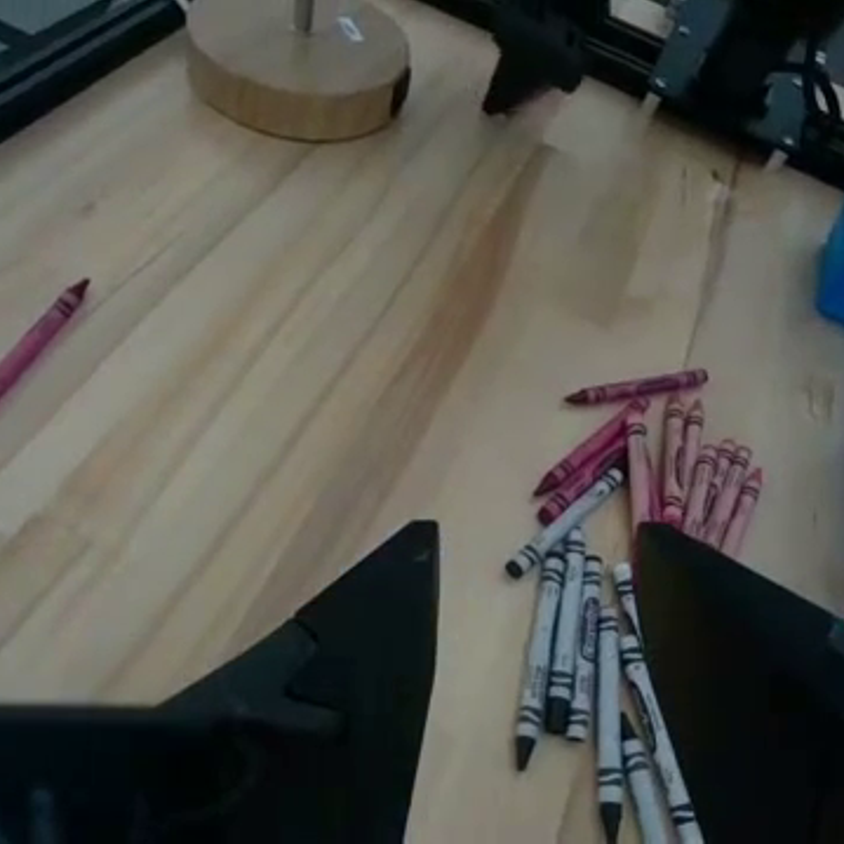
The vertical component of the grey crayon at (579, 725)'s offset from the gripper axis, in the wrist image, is 15.3 centimeters down.
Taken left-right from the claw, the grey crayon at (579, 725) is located 3.1 centimeters to the right.
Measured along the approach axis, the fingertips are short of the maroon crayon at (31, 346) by 22.8 centimeters.
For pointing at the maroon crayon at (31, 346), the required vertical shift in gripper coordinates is down.
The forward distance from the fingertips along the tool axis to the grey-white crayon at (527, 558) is 19.5 centimeters.
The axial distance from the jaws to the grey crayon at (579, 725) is 14.0 centimeters.
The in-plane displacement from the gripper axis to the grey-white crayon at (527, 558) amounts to 1.3 centimeters to the right and 11.0 centimeters down.
